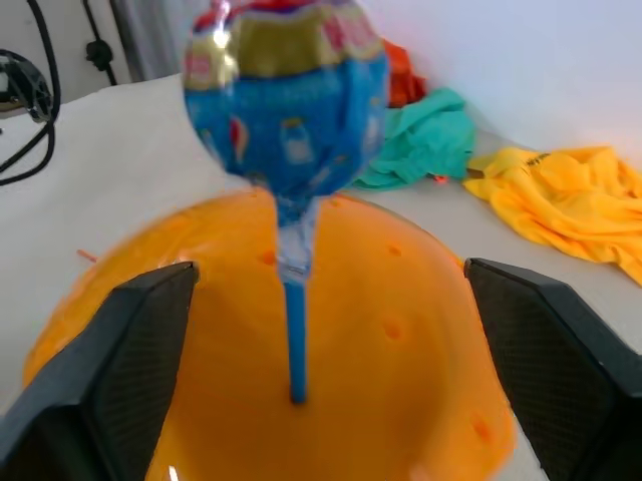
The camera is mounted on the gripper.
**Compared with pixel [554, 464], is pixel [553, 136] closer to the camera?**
No.

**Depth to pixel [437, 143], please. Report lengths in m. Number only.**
0.514

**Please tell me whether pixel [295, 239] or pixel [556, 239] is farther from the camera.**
pixel [556, 239]

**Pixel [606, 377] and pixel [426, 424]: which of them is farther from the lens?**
pixel [426, 424]

